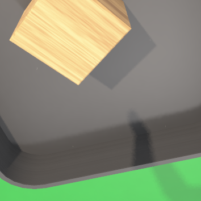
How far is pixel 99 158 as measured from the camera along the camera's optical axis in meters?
0.245

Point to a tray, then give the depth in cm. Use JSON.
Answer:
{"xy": [129, 95], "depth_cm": 22.9}

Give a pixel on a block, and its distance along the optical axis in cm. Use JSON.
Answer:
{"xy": [72, 21], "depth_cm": 14.5}

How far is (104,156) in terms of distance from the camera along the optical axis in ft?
0.804

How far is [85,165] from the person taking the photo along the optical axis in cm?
24.2

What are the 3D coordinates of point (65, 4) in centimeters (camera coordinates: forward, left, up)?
(14.0, 1.7, 4.6)

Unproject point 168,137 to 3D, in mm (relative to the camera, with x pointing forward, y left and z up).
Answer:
(243, -56, -31)

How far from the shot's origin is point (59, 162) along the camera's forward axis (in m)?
0.253

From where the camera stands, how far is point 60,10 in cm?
14.2

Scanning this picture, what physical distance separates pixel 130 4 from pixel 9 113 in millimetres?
127

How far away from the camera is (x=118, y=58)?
209 millimetres

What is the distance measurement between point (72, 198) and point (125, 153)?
0.344 feet

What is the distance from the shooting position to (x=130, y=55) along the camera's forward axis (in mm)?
208

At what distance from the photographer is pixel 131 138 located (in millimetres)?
253
